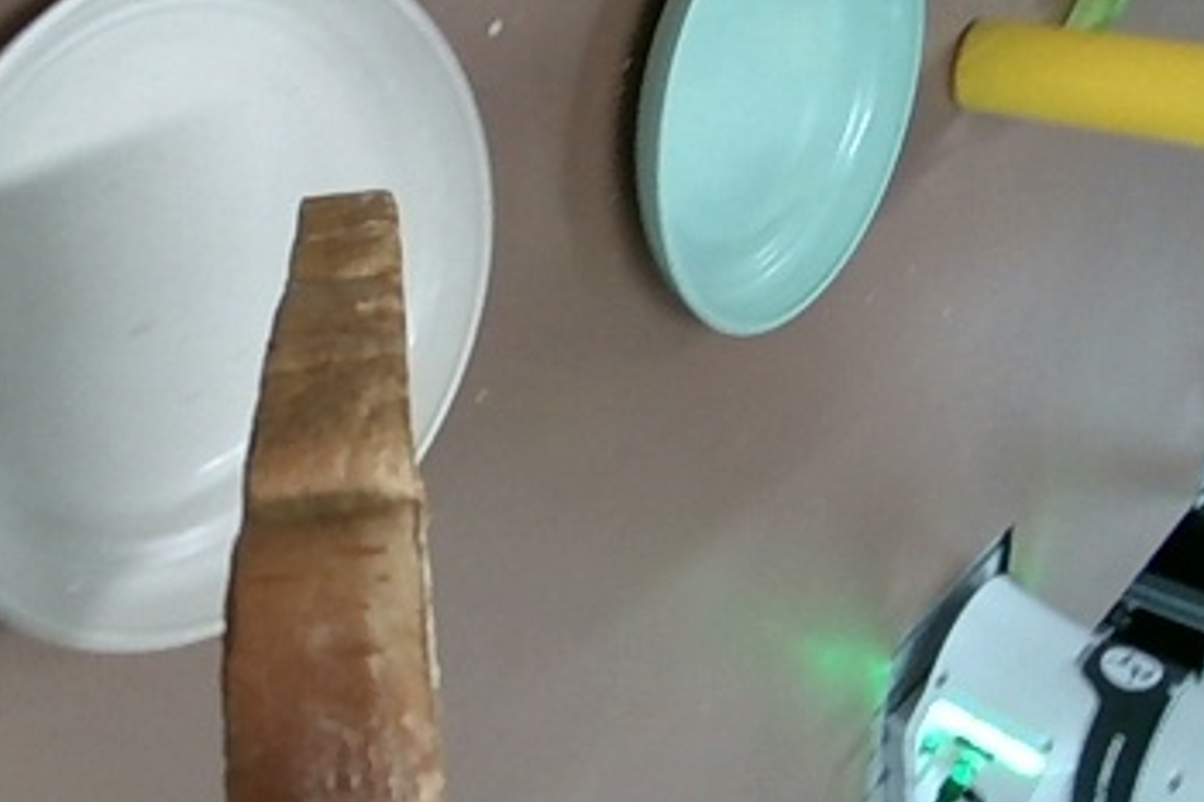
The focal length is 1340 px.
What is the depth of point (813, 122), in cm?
60.6
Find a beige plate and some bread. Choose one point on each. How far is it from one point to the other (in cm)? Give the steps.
Beige plate: pixel (60, 376), depth ≈ 36.2 cm
Bread: pixel (342, 583), depth ≈ 12.1 cm
Offset across the image ≈ 9.3 cm
Depth offset = 36.2 - 12.1 = 24.1 cm
Total distance = √(offset across the image² + depth offset²) = √(9.3² + 24.1²) = 25.8 cm
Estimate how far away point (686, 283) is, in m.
0.54
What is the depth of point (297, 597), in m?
0.12
